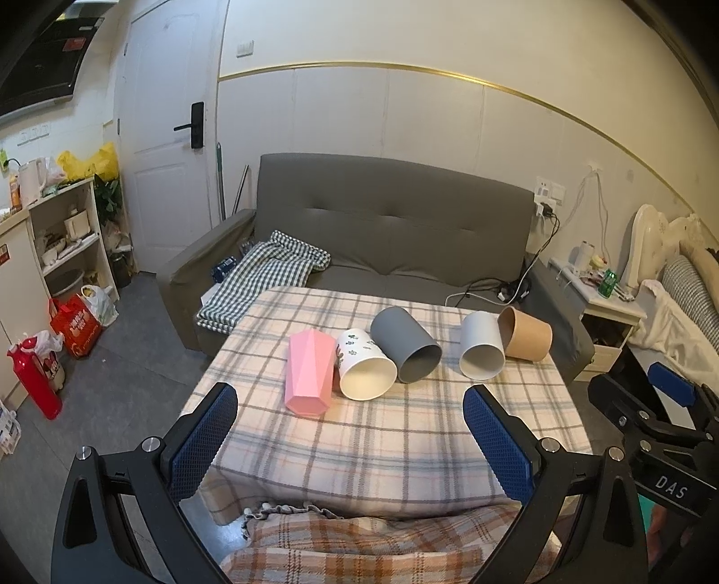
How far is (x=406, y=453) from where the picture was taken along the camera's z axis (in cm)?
28.2

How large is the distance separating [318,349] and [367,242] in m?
0.80

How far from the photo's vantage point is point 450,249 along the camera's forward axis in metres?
1.02

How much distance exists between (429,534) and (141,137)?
6.628 ft

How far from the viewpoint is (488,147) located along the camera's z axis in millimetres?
893

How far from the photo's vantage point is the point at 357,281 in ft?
3.35

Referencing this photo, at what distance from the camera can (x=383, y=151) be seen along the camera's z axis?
1.00 metres

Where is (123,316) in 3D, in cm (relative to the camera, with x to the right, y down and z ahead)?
(-131.7, 4.8, 122.0)

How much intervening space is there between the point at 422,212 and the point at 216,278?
0.81 metres

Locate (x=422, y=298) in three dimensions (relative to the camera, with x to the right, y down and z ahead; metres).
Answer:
(0.258, -0.031, 0.954)

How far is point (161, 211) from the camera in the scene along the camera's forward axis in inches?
52.25

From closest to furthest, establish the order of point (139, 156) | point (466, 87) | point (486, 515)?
point (486, 515)
point (466, 87)
point (139, 156)

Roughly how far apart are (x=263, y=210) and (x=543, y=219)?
126.0 cm

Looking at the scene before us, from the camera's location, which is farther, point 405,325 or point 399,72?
point 399,72

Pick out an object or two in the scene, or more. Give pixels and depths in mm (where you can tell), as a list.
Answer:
- pink faceted cup [309,373]: 309 mm
- plaid-covered table [387,431]: 307 mm
- checked cloth [256,279]: 890 mm
- light grey cup [482,345]
- brown paper cup [526,335]: 382 mm
- dark grey cup [407,344]: 352 mm

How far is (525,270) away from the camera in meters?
0.97

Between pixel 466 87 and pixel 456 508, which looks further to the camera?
pixel 466 87

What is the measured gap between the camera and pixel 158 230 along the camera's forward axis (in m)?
1.40
